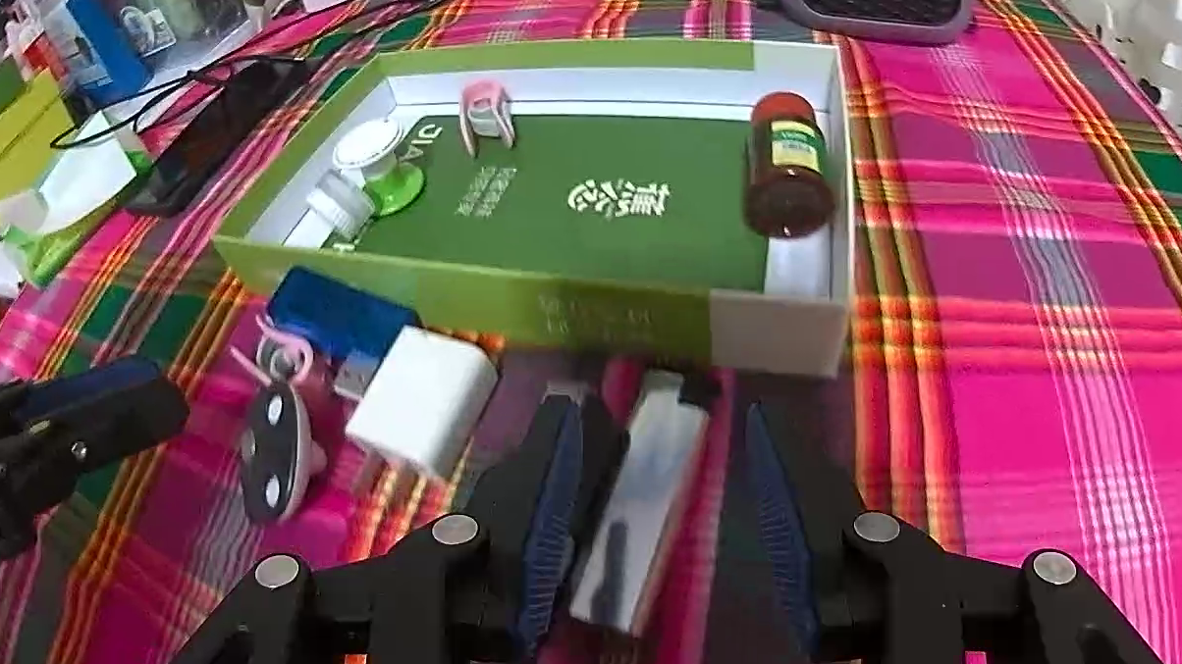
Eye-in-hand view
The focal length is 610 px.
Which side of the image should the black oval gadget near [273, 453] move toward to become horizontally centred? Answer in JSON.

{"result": "right"}

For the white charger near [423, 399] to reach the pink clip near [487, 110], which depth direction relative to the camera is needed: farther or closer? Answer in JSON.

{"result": "farther"}

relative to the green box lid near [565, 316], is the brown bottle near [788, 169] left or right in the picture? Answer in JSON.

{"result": "right"}

